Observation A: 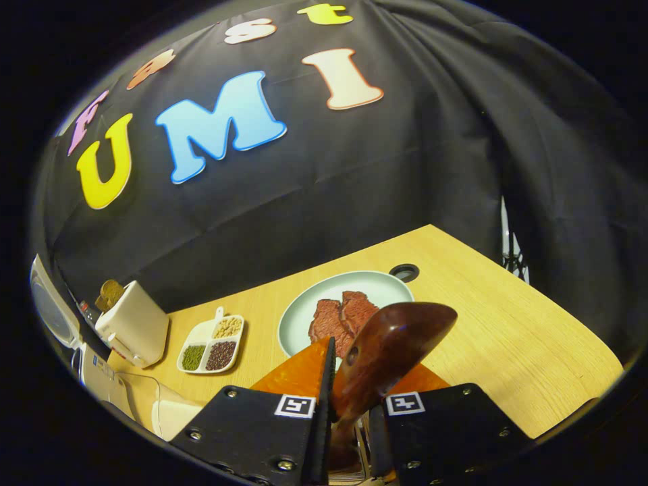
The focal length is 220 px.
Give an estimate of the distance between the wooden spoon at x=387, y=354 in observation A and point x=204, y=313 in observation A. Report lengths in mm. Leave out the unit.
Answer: 539
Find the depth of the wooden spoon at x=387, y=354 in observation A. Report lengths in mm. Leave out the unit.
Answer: 57
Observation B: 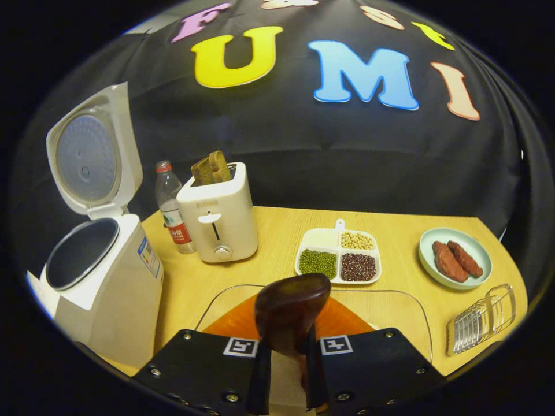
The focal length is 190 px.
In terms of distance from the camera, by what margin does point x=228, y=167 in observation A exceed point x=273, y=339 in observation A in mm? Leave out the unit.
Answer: 178
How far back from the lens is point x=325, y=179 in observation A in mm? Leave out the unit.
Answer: 535
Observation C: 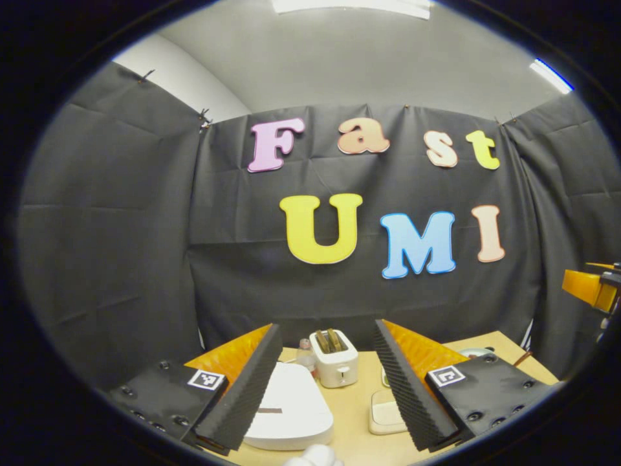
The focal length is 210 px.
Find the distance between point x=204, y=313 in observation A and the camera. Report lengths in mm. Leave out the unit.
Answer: 458
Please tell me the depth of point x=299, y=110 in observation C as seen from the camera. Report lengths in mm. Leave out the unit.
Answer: 1041
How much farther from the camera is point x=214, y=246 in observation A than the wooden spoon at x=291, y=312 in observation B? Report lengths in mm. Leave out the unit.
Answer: 494
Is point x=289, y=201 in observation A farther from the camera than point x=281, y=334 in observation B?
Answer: yes
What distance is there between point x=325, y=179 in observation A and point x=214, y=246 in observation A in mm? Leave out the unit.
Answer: 361
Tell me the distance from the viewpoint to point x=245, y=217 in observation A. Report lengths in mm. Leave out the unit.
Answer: 544
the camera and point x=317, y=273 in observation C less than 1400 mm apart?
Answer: yes
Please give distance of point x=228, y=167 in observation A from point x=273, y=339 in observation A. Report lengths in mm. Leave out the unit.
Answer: 466
